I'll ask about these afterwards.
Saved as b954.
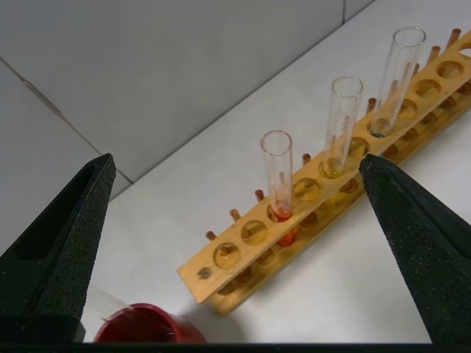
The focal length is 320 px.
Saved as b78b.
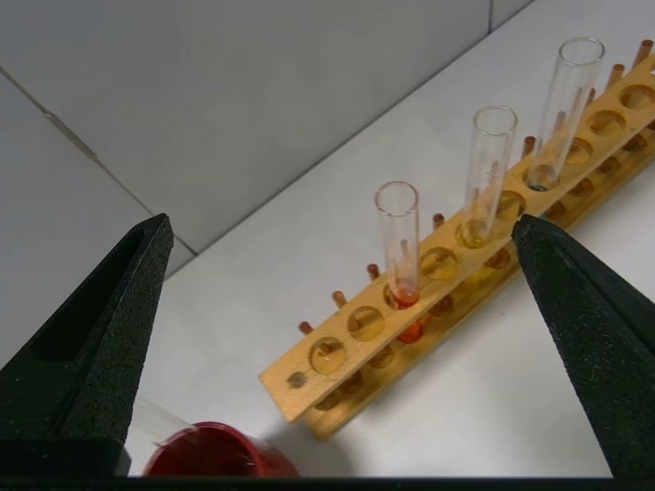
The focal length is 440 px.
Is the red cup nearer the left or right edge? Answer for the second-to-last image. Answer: left
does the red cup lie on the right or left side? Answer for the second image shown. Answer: left
